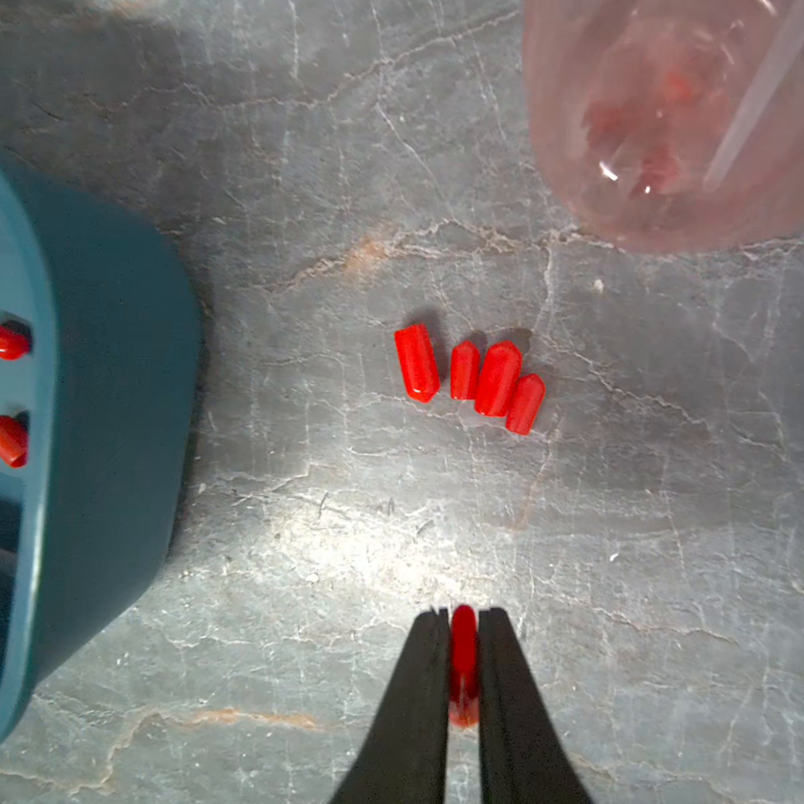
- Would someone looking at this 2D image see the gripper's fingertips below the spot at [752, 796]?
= no
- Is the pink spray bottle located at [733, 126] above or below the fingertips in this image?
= above
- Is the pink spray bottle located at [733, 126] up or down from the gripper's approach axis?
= up
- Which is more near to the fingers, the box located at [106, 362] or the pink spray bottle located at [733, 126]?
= box
